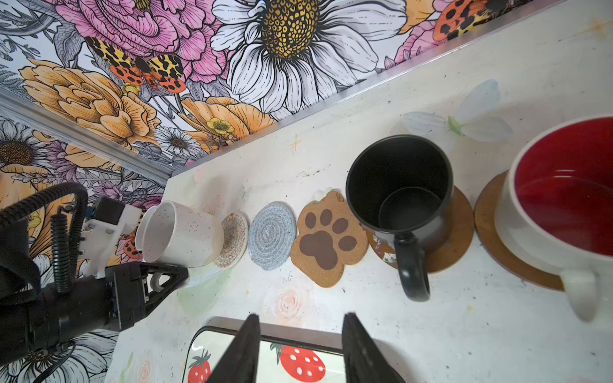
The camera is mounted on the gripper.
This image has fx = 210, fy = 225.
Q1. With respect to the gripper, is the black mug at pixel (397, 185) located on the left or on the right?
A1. Right, judging by the image.

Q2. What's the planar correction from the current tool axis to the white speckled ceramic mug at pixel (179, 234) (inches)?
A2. It's 6.8 in left and 3.6 in down in the gripper's frame.

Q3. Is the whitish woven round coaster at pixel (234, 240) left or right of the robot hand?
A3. Left, no doubt.

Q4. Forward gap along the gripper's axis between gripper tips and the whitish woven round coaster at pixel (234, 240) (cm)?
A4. Around 28.0 cm forward.

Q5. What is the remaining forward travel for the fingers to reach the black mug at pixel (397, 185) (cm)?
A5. About 16.7 cm, forward only.

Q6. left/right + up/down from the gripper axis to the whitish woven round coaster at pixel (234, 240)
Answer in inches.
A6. Move 4.9 in left and 6.3 in down.

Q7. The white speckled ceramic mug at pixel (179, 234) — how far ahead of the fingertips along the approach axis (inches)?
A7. 7.9 in more.

